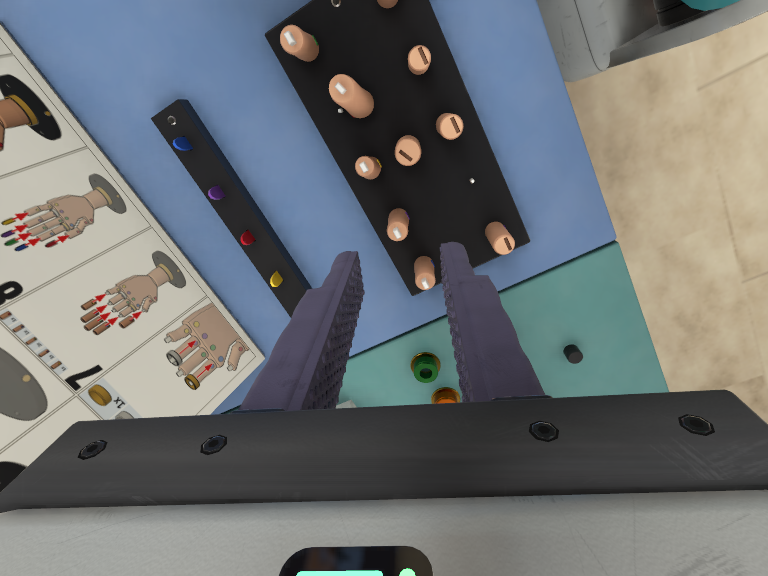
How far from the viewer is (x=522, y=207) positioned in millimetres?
360

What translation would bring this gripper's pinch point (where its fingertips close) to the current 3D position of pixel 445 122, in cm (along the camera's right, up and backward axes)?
(3.5, 10.7, -7.9)

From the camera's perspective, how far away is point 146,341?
357 millimetres

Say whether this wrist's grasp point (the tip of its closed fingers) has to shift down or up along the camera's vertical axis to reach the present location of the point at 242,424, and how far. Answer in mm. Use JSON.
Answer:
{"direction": "down", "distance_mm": 36}

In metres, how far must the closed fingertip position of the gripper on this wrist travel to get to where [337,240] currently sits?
0.186

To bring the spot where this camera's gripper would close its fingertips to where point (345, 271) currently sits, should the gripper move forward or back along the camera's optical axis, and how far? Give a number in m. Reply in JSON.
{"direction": "back", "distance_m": 0.028}

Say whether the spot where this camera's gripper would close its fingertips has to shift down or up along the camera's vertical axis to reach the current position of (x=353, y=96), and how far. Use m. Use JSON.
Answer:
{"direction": "up", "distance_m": 0.129}

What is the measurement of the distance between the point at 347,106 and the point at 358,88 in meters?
0.015

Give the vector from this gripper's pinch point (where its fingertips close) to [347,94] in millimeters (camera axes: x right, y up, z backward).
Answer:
(-35, 130, -86)

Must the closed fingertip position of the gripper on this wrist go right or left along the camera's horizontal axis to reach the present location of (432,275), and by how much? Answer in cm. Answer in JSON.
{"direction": "right", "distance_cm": 3.2}

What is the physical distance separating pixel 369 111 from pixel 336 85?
0.128 feet

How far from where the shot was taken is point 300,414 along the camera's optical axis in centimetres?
7.9

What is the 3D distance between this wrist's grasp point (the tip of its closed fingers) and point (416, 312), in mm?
205

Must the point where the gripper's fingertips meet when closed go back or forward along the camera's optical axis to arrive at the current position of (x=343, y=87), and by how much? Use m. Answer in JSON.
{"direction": "forward", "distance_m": 0.078}

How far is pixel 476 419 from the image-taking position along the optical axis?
7.3cm

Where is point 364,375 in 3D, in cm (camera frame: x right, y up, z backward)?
(-2.1, -9.5, -44.4)

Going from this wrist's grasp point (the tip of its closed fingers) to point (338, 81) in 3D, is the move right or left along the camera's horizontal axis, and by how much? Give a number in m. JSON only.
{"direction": "left", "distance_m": 0.041}

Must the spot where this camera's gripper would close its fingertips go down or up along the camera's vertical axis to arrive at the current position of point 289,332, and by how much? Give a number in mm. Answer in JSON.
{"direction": "down", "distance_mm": 24}

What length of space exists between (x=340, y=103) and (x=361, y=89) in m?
0.020

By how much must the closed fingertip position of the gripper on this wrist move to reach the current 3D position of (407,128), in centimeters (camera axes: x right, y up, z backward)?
(1.0, 12.0, -12.4)
